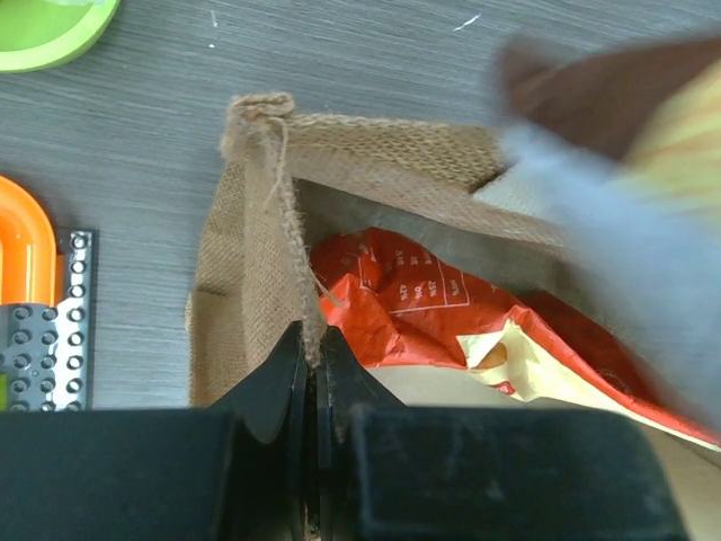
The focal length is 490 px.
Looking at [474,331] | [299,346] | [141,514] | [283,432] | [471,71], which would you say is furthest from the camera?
[471,71]

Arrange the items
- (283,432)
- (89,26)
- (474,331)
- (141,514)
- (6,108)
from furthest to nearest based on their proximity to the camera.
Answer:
(6,108) > (89,26) > (474,331) > (283,432) > (141,514)

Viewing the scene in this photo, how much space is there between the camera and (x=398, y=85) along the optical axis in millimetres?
363

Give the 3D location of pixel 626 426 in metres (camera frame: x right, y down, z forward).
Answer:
(0.019, 0.011, 0.035)

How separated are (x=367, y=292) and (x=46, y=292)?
0.217 m

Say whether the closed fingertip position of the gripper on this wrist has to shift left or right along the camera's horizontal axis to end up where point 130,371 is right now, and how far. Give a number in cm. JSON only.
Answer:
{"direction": "left", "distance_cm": 14.5}

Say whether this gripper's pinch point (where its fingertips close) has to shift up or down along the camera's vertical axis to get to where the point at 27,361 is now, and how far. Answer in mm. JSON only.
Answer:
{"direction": "down", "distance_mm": 40}

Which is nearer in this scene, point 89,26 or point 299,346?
point 299,346

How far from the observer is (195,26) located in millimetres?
316

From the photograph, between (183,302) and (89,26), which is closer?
(89,26)

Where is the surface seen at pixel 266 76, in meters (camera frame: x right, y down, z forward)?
(-0.066, -0.135, 0.334)

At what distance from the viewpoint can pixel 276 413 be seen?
0.078 m

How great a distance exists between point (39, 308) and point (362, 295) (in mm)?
233

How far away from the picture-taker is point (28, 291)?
0.281 metres

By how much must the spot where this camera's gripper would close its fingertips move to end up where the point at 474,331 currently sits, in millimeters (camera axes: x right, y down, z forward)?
(63, 7, 58)

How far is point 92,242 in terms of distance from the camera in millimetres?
306

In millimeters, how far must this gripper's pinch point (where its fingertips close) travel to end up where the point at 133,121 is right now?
242

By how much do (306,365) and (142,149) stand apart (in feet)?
0.872

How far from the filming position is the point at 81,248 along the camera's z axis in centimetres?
30.1

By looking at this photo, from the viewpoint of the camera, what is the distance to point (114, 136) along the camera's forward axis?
30.8 cm

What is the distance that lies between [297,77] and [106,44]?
5.00 inches

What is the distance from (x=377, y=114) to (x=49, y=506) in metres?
0.358

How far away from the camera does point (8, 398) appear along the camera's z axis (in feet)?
0.969

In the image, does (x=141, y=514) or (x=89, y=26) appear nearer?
(x=141, y=514)

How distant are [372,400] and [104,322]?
0.955 feet

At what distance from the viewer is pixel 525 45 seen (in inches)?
15.38

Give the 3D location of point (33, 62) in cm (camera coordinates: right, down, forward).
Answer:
(-16.0, -10.2, 22.4)
